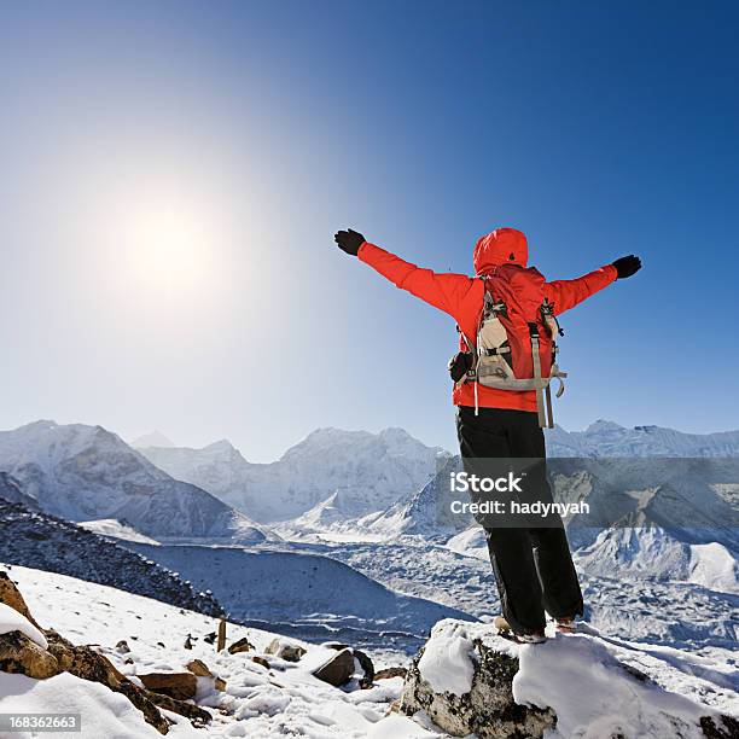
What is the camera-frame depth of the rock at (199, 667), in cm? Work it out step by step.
Edge pixels: (188, 661), (213, 677)
Real size parallel to the image plane: about 36.8 cm
Size in pixels = sqrt((213 - 188)^2 + (677 - 661)^2) = 30 px
Focal length: about 460 px
Depth = focal length * real size / size in pixels = 460 * 36.8 / 30 = 564.3 cm
